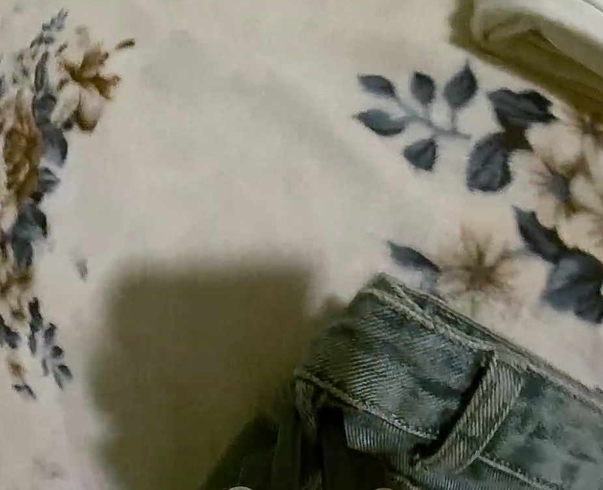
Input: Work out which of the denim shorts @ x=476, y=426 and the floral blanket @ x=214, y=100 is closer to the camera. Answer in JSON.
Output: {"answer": "denim shorts"}
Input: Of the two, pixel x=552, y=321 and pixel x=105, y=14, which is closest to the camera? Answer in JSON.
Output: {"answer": "pixel x=552, y=321"}
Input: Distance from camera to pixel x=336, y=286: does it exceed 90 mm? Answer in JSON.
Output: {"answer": true}
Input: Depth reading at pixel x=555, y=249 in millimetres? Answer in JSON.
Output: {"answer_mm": 144}
